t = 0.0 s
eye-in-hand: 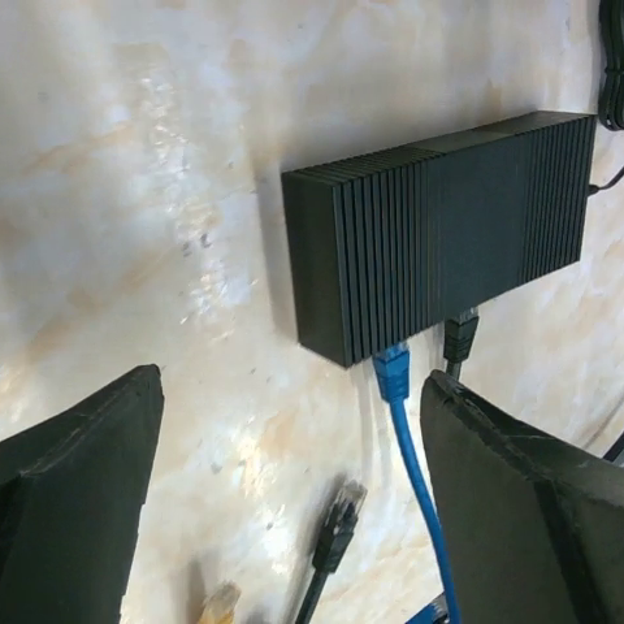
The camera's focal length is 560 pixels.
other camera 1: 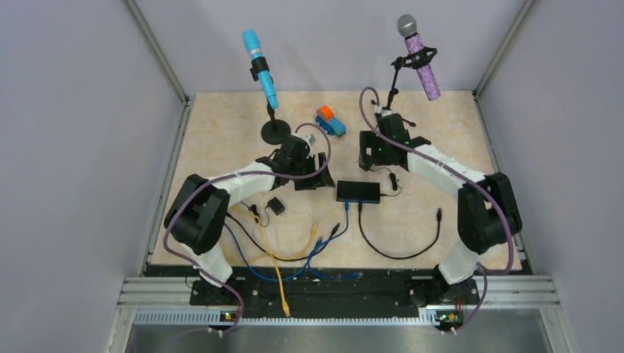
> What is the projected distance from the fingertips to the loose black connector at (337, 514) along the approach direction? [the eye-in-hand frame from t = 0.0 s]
Along the tool axis, the loose black connector at (337, 514) sits beyond the tool tip by 1.1 centimetres.
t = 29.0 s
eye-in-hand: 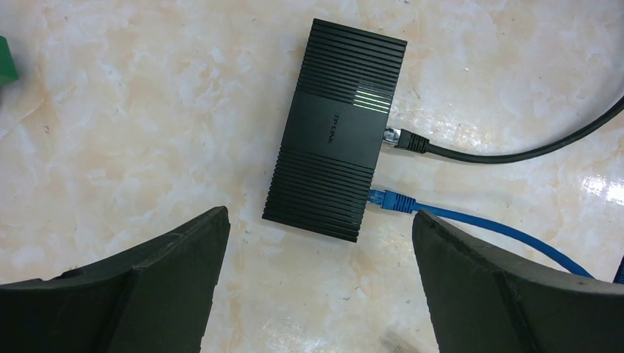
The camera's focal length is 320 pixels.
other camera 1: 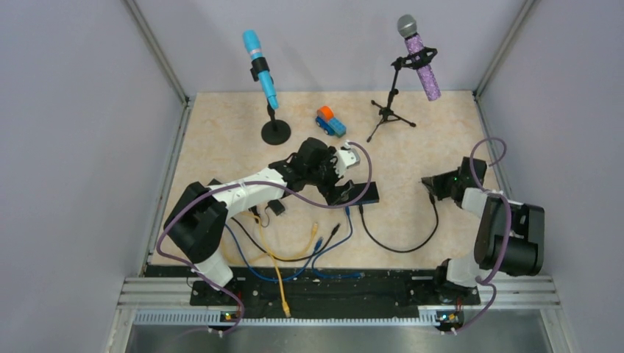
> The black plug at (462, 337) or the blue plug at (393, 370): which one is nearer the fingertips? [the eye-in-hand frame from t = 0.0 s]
The jaws are nearer to one of the black plug at (462, 337) and the blue plug at (393, 370), namely the blue plug.
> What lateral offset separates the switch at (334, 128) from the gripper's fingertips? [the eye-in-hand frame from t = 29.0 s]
Seen from the wrist camera, the switch at (334, 128) is offset from the fingertips by 1.1 centimetres right.
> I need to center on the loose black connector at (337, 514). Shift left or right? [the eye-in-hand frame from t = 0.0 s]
Compared with the jaws, the loose black connector at (337, 514) is off to the right.
